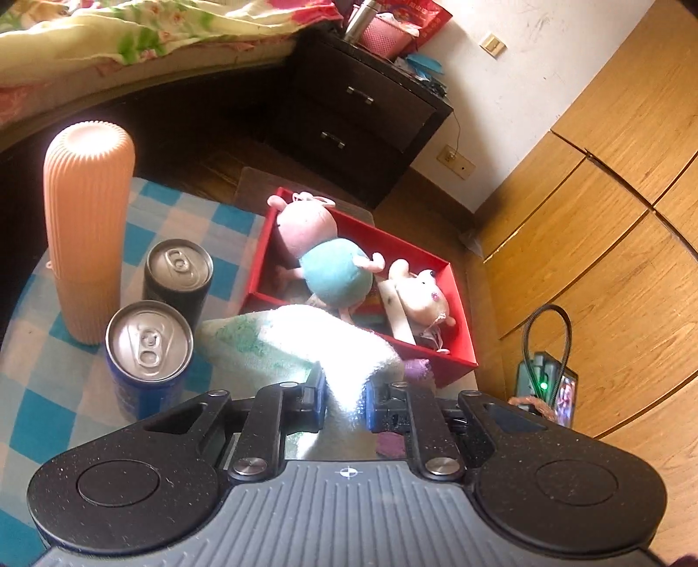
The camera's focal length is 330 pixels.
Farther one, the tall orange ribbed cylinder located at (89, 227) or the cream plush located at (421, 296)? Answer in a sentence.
Between the tall orange ribbed cylinder located at (89, 227) and the cream plush located at (421, 296), the more distant from the lens is the cream plush.
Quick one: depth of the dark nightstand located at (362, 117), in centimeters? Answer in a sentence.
The z-distance from the camera to the dark nightstand located at (362, 117) is 95.1 centimeters.
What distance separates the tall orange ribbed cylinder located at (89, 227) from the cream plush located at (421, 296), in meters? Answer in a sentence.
A straight line from the tall orange ribbed cylinder located at (89, 227) to the cream plush located at (421, 296) would be 0.348 meters long.
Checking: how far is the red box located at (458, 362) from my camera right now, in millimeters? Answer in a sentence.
The red box located at (458, 362) lies at roughly 363 millimeters from the camera.
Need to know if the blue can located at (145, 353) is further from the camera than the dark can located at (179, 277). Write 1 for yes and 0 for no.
0
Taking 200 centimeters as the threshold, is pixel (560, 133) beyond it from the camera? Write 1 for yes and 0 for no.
0
